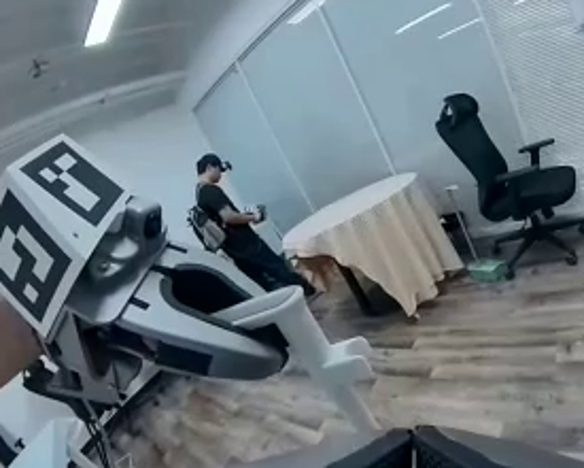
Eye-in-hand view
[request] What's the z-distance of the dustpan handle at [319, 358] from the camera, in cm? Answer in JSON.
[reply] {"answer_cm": 20.5}
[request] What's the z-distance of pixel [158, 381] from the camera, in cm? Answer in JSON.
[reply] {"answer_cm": 327.8}
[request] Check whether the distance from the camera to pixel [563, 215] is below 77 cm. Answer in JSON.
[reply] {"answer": false}
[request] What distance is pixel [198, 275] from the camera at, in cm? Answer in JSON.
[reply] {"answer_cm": 24.0}
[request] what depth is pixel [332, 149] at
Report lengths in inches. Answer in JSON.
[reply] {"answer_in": 113.9}
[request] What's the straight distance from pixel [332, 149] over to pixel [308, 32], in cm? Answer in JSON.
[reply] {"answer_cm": 101.2}
